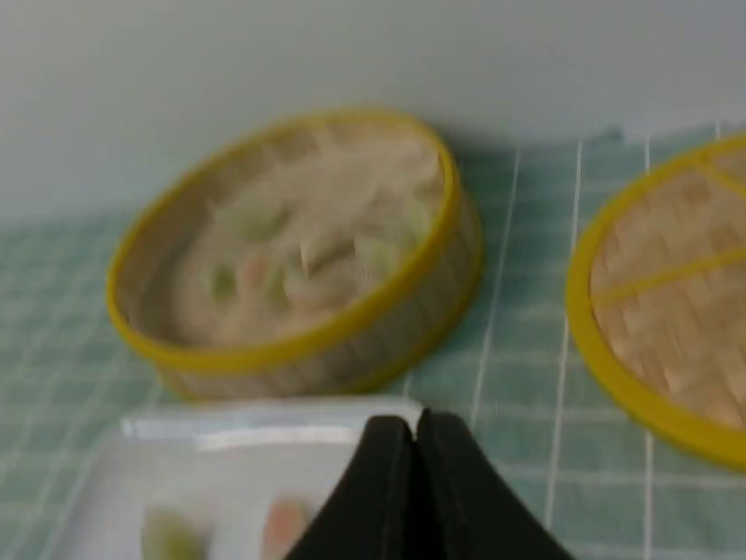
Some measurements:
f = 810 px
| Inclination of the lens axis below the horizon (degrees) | 41 |
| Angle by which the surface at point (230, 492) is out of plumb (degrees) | 88 |
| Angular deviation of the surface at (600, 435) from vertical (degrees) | 90 |
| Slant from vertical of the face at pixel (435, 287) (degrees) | 1 |
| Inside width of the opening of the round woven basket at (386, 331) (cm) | 24.9 |
